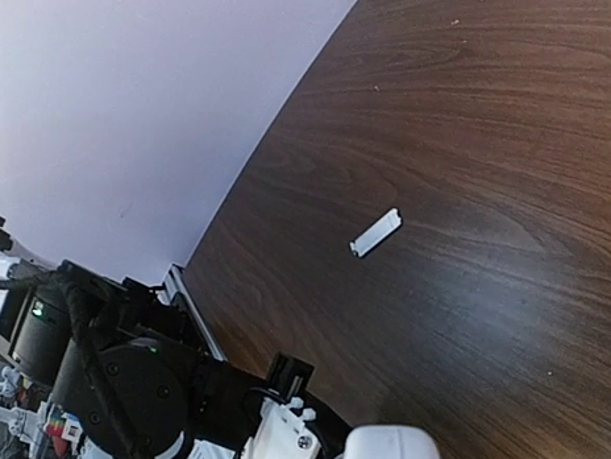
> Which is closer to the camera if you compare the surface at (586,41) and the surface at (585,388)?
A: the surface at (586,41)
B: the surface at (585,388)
B
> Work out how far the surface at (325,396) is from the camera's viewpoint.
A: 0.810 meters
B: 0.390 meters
B
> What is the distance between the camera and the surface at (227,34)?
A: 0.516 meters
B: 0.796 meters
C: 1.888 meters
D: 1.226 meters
B
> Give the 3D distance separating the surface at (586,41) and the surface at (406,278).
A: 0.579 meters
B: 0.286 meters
B
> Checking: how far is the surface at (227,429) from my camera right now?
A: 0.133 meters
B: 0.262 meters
B
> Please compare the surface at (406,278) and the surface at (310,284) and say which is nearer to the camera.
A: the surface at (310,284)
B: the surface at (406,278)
B
